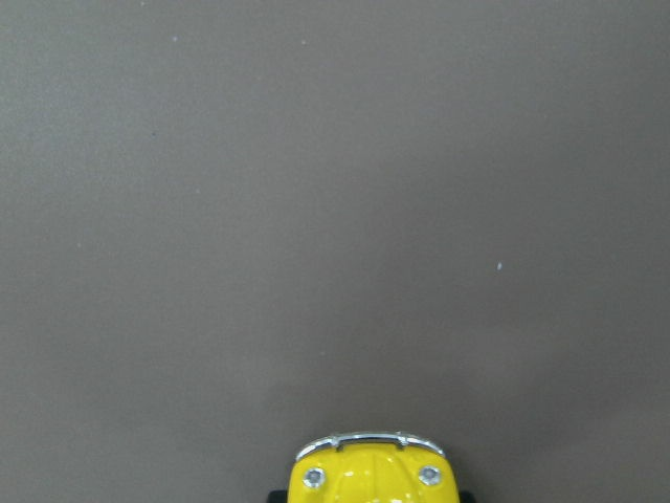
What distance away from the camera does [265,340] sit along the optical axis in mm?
163

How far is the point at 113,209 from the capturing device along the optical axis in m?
0.167

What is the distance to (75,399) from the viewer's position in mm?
163

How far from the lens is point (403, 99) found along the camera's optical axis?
16.8 centimetres

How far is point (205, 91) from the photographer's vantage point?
0.169 m

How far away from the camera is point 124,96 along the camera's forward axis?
16.9 centimetres

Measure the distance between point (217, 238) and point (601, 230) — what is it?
131mm

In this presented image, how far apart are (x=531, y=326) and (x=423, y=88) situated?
89 millimetres

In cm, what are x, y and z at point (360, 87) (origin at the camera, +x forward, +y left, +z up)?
(16.9, -0.9, 5.8)

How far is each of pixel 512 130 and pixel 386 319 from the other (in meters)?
0.078

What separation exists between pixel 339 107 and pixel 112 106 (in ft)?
0.260

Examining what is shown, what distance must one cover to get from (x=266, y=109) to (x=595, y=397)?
0.147 m

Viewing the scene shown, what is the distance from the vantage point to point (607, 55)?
16.9 centimetres

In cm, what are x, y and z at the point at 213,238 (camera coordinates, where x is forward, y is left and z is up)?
(16.6, 4.2, 0.5)

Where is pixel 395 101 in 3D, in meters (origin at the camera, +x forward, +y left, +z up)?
(0.168, -0.021, 0.053)

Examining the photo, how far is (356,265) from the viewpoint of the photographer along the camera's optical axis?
0.540ft

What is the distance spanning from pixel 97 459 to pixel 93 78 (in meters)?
0.130

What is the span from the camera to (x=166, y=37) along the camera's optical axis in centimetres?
17.1
